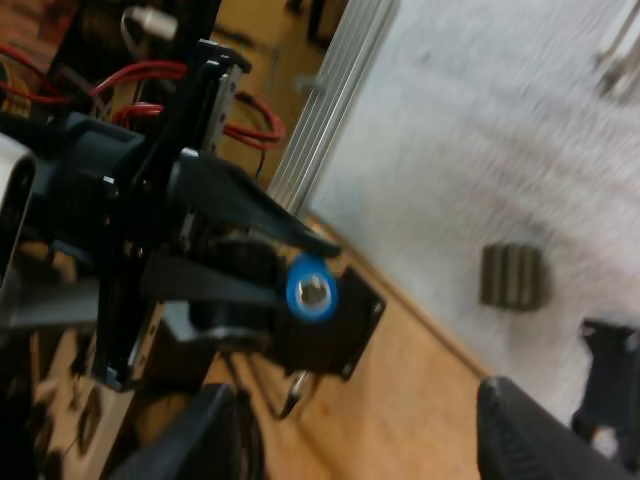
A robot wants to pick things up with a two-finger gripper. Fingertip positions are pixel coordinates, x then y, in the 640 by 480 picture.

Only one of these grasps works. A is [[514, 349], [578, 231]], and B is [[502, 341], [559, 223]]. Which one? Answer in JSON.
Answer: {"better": "B", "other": "slips"}

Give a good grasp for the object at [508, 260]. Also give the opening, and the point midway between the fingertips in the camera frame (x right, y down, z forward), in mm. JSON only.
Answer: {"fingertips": [[510, 239], [539, 326]], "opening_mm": 69, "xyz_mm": [135, 21, 420]}

